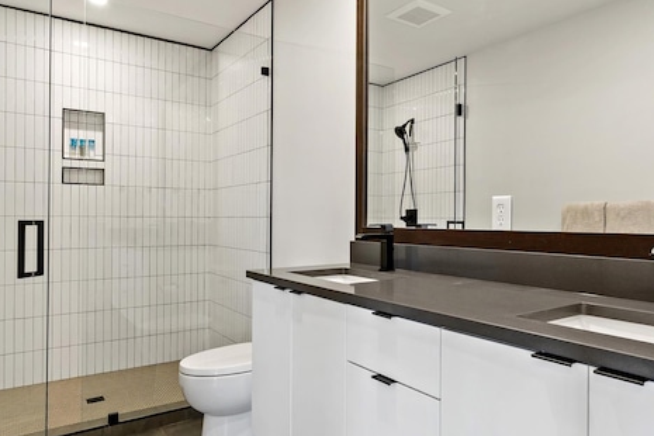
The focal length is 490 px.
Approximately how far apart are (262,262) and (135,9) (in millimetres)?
1639

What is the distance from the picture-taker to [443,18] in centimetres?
193

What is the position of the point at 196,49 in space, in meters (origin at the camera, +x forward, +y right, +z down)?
(3.27, -0.87, -1.12)

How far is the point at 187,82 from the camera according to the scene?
3.04 metres

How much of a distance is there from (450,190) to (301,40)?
1361mm

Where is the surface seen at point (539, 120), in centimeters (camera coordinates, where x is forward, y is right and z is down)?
(160, 70, -32)

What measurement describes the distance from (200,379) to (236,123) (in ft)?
5.28

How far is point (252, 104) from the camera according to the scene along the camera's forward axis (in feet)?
10.0

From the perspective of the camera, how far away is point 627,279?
4.29 feet

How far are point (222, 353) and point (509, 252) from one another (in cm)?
149

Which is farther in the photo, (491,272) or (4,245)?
(4,245)

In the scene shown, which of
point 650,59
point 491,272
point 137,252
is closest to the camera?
point 650,59

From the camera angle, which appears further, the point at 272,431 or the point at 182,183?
the point at 182,183

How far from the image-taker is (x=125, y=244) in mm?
2803

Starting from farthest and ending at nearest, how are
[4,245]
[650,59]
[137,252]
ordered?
[137,252], [4,245], [650,59]

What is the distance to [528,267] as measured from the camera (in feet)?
5.14

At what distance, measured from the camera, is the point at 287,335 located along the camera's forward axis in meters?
1.75

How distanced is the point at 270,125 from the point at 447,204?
144cm

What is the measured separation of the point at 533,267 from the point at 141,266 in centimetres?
217

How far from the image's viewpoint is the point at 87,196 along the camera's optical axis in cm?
275

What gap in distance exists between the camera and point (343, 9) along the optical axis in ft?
7.91

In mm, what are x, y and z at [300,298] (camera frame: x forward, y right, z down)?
(1681, -92, 281)

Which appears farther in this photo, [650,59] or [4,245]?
[4,245]
